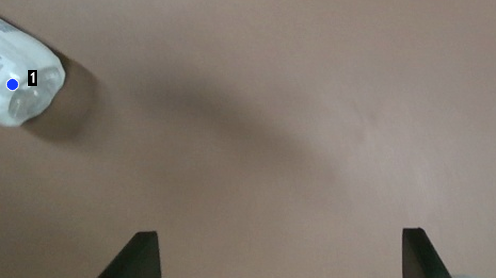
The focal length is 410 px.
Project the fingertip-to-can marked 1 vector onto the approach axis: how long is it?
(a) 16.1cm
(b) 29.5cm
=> a
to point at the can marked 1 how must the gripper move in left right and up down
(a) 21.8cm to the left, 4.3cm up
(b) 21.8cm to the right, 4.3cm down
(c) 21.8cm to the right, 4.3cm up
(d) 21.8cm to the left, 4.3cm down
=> a
